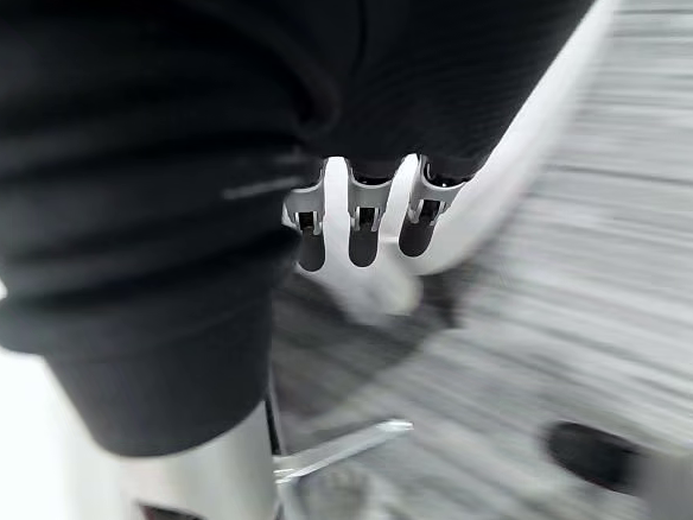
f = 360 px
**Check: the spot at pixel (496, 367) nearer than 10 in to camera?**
No.

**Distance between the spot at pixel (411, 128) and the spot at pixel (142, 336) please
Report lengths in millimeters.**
58 mm.

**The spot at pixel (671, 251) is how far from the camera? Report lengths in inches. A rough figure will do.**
20 in.

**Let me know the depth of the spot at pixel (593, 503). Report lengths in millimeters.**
447 mm.

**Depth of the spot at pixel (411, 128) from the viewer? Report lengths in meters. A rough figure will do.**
0.07 m.

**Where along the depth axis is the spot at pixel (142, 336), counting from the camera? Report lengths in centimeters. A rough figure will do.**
5 cm.

